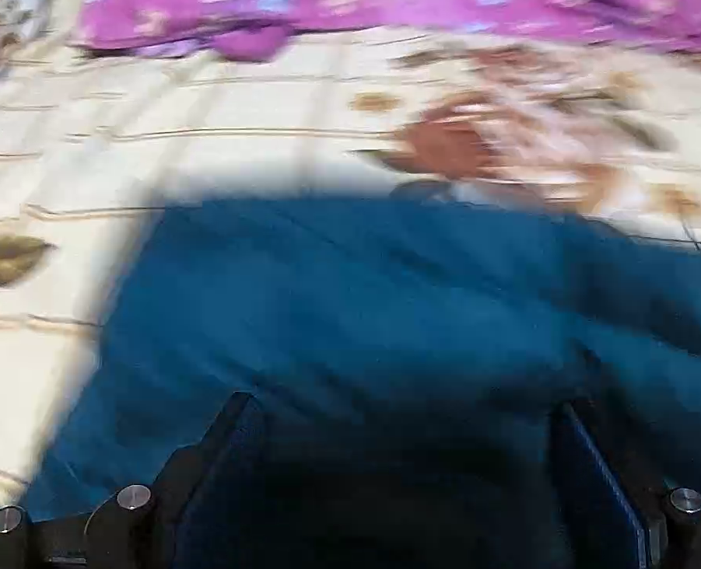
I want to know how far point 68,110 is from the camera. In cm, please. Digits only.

41.6

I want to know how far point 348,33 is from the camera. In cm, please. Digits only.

49.2

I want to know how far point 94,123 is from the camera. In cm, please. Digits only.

38.5

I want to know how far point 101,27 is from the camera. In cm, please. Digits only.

49.9

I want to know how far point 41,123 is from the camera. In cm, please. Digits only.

40.9

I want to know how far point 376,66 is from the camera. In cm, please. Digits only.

42.8

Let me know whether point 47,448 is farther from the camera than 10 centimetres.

Yes

